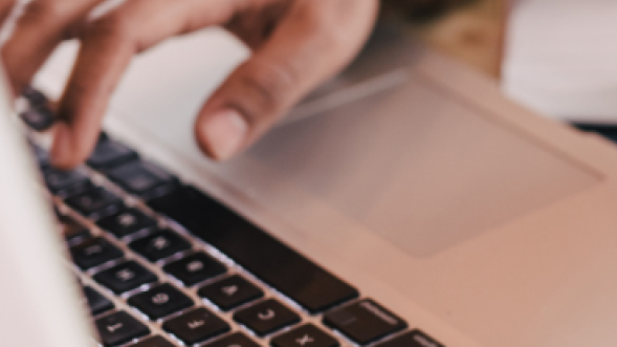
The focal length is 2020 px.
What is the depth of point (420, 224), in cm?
74.8
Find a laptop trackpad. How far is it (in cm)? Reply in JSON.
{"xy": [418, 163], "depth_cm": 79.3}
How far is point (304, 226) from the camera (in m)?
0.75
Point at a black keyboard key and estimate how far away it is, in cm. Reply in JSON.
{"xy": [255, 250], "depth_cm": 71.9}
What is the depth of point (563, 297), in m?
0.70
